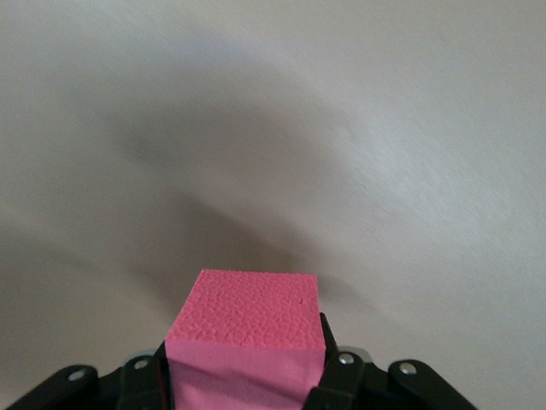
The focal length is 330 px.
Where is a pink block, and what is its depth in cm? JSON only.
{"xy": [245, 348], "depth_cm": 11.8}
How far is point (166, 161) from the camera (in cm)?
18.5
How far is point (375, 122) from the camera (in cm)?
17.2
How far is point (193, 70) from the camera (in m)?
0.174
